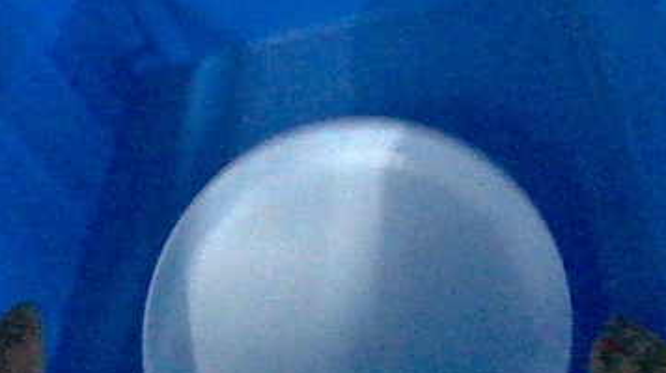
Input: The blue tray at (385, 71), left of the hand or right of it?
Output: right
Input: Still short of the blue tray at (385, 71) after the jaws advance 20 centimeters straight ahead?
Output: Yes
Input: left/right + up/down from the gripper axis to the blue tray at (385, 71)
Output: 7.2 centimeters right; 11.4 centimeters down
